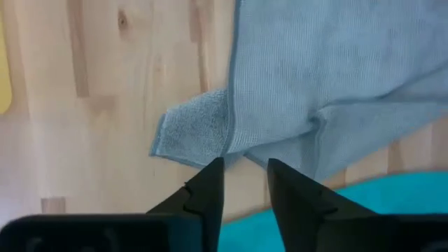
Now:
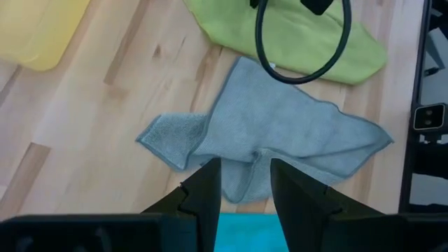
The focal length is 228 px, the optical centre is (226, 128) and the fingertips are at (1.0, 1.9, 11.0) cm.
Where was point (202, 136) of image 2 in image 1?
[231, 123]
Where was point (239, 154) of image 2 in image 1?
[290, 129]
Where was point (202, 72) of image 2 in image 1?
[197, 25]
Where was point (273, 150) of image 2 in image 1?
[338, 103]
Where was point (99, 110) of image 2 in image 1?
[91, 133]
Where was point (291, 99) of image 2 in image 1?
[346, 9]
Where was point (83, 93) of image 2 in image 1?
[63, 120]
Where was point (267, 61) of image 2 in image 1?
out of view
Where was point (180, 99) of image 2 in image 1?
[183, 76]
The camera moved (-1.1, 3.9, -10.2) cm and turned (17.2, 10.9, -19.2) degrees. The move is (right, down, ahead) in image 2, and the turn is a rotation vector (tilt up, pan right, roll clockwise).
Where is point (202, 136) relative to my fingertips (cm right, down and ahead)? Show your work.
In image 1: (231, 123)
Lens distortion: small
Without the rotation = (231, 123) rotated by (-17.2, -10.9, 19.2) degrees = (177, 187)
Parallax in y = 187 − 136 = 51 px
Pixels from centre = 187 − 128 = 59 px
Depth = (focal length × move down − pixels from centre × move ahead) / parallax = (228 × 3.9 − 59 × (-10.2)) / 51 = (889.2 − (-601.8)) / 51 = 1491 / 51 = 29.2 cm
Right of the camera = (x − centre x) × depth / focal length = (202 − 226) × 29.2 / 228 = -3.1 cm
Down from the camera = (y − centre y) × depth / focal length = (136 − 128) × 29.2 / 228 = 1.0 cm
From the fingertips = (right, down, depth) − fingertips = (-3.1, 1.0, 29.2) − (1.0, 1.9, 11.0) = (-4.1, -0.9, 18.2) cm
Is that point where the fingertips would close? no
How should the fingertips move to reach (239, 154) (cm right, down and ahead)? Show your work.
In image 1: (290, 129)
Lens distortion: small
Without the rotation = (290, 129) rotated by (-17.2, -10.9, 19.2) degrees = (232, 212)
Parallax in y = 212 − 154 = 58 px
Pixels from centre = 212 − 128 = 84 px
Depth = (focal length × move down − pixels from centre × move ahead) / parallax = (228 × 3.9 − 84 × (-10.2)) / 58 = (889.2 − (-856.8)) / 58 = 1746 / 58 = 30.1 cm
Right of the camera = (x − centre x) × depth / focal length = (239 − 226) × 30.1 / 228 = 1.7 cm
Down from the camera = (y − centre y) × depth / focal length = (154 − 128) × 30.1 / 228 = 3.4 cm
From the fingertips = (right, down, depth) − fingertips = (1.7, 3.4, 30.1) − (1.0, 1.9, 11.0) = (0.7, 1.5, 19.1) cm
Is that point where the fingertips would close? no
